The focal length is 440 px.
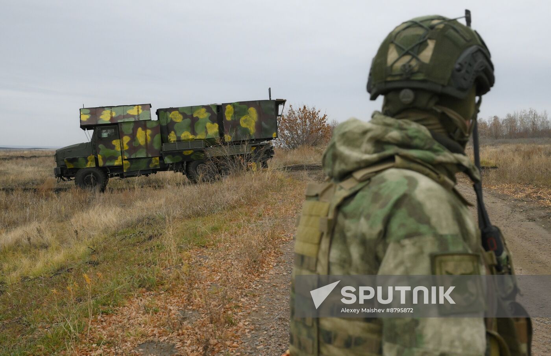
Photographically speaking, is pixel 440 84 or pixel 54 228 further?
pixel 54 228

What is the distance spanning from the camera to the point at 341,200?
1211 millimetres

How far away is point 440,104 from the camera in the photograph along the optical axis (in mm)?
1400

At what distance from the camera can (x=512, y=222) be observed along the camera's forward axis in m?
7.39

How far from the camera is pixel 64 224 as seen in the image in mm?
9750

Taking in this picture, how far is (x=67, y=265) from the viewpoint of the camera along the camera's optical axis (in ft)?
21.4

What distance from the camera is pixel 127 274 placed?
5289 mm

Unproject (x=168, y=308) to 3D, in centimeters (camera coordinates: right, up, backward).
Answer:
(-103, -125, -426)

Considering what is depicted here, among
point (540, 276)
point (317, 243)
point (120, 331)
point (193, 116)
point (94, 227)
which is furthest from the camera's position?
point (193, 116)

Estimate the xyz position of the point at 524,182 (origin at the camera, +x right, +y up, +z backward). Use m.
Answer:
(6.25, -0.12, -11.16)

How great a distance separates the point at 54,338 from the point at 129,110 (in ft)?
42.0

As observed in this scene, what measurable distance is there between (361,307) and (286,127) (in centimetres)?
2370

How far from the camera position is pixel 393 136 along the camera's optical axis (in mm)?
1192

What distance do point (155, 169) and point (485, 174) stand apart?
420 inches

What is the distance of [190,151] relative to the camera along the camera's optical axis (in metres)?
15.3

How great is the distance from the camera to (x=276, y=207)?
8.61m

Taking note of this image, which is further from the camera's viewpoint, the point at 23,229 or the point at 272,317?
the point at 23,229

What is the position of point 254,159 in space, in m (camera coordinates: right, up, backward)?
(-0.72, 0.61, -14.98)

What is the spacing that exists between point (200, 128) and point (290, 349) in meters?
14.3

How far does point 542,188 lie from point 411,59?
10.4 metres

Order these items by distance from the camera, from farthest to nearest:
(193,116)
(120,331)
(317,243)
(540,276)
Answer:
(193,116) > (540,276) > (120,331) > (317,243)

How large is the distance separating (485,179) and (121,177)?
39.4 feet

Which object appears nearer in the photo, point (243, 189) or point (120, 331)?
point (120, 331)
